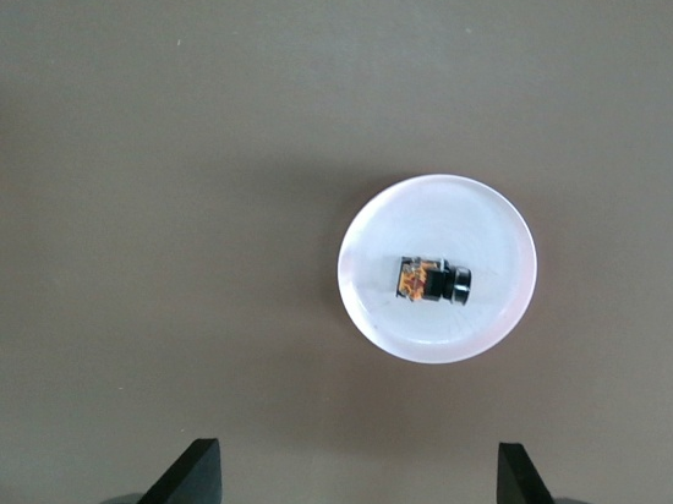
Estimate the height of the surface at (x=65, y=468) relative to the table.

Its height is 0 mm.

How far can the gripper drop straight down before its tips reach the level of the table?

The tips are 300 mm up.

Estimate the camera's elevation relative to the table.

The camera is at 434 mm.

